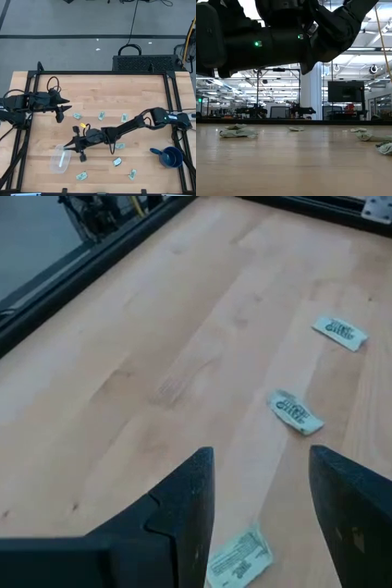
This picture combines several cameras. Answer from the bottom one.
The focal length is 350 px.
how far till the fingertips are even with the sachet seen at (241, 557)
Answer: 10.5 centimetres.
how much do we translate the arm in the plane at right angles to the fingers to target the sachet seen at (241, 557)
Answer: Left 0.0 centimetres and down 14.3 centimetres.
